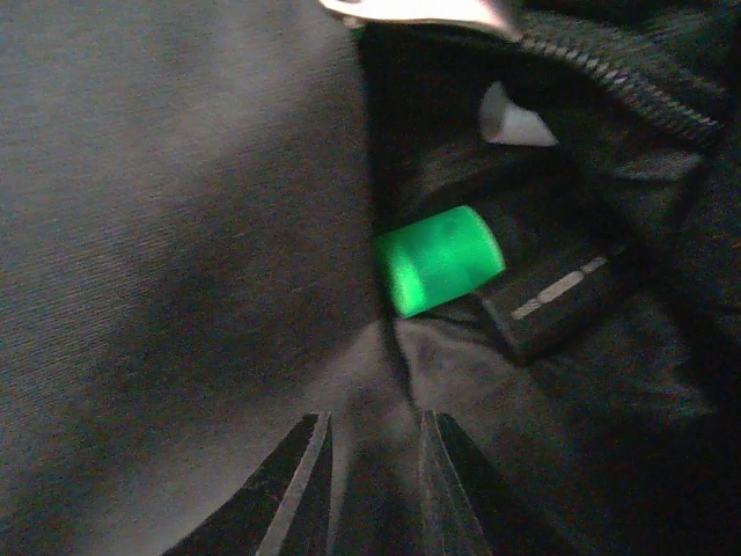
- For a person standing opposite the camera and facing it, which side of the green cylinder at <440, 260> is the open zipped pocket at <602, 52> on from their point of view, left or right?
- left
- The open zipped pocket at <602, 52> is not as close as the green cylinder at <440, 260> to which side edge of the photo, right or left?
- left
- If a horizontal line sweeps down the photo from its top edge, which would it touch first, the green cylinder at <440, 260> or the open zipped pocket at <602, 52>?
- the open zipped pocket
